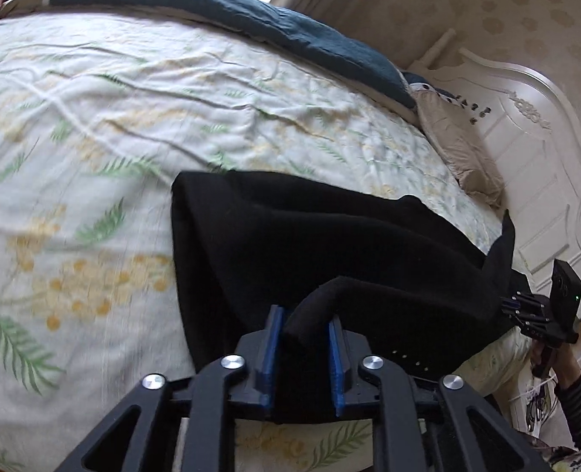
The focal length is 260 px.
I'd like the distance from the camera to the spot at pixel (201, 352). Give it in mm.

121

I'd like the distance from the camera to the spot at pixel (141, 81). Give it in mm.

231

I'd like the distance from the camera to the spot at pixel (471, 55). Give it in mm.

891

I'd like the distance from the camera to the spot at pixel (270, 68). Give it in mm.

460

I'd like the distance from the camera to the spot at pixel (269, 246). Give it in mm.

155

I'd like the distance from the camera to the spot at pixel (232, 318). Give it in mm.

135

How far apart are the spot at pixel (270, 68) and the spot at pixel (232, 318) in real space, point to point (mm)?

506

